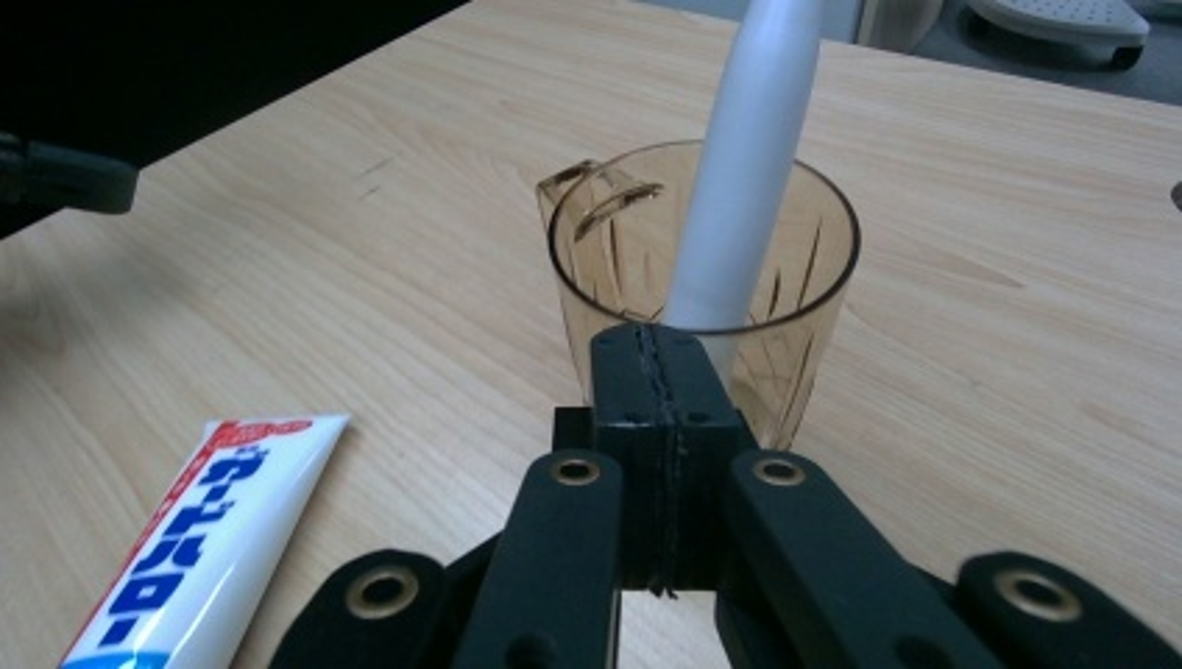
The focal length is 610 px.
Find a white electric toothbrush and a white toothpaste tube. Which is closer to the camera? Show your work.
White electric toothbrush: at (740, 168), depth ≈ 15.5 cm
White toothpaste tube: at (202, 544), depth ≈ 18.9 cm
Comparison: 15.5 < 18.9
Answer: white electric toothbrush
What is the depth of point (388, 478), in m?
0.23
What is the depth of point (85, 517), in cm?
23.0
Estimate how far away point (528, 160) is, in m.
0.36
